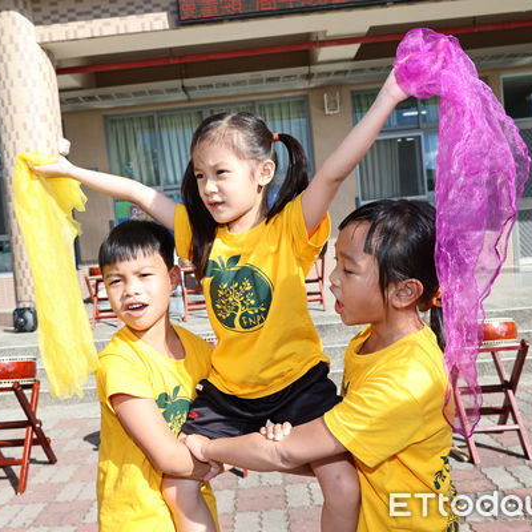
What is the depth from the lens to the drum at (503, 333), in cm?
374.2
